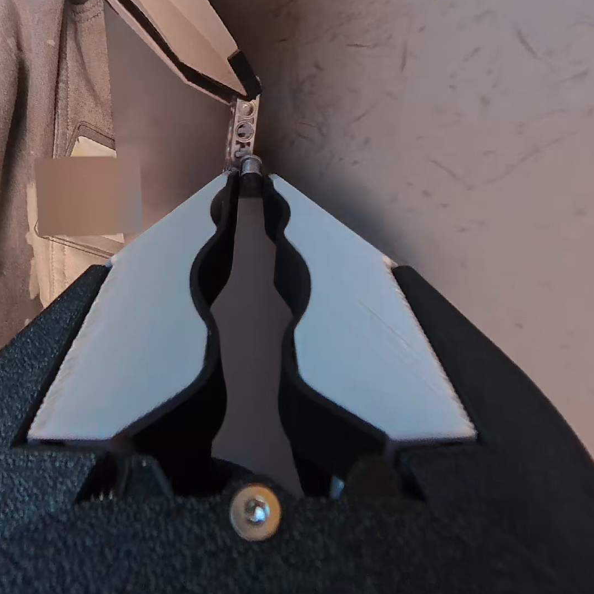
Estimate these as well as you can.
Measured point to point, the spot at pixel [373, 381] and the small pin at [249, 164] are 3.6 inches apart.
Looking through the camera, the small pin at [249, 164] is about 5.5 inches away.
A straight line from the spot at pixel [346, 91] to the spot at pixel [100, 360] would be 4.4 inches long.
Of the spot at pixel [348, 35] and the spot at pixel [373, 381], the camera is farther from the spot at pixel [348, 35].
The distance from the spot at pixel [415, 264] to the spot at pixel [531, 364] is 1.5 inches.
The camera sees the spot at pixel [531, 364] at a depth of 4.7 inches.
